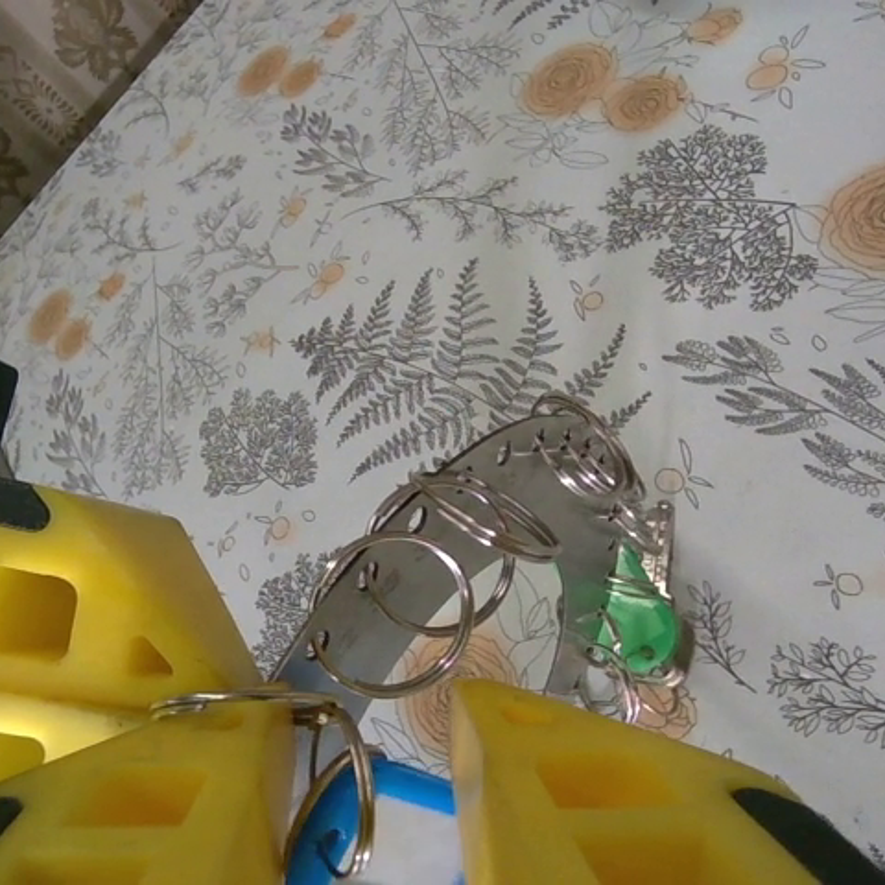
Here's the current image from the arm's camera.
Query: Is this statement true or false: the green tag near <631, 624> is not to the left of the blue tag near <404, 821>?
A. false
B. true
Result: B
Query: If the arm must stay on the far side of the blue tag near <404, 821> from the green tag near <631, 624>, which side of the blue tag near <404, 821> should it be on, right or left?
A. left
B. right
Result: A
